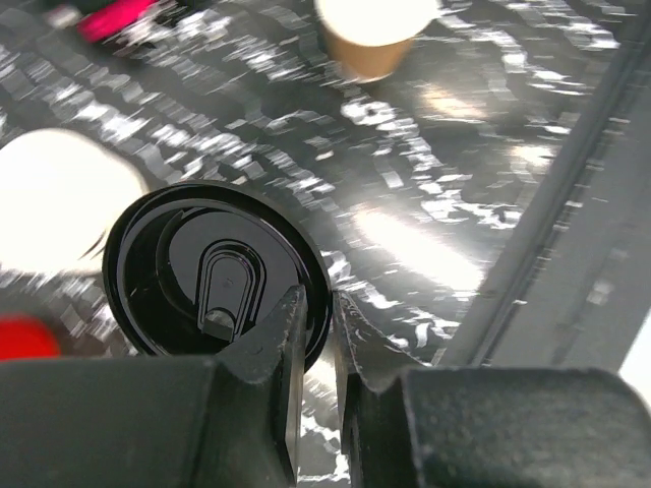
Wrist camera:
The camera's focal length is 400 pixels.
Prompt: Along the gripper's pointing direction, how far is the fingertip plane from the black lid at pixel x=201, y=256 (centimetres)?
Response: Estimated 1.4 centimetres.

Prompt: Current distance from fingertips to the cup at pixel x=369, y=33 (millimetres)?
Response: I estimate 252 millimetres.

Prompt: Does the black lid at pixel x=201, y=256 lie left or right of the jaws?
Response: Left, no doubt.

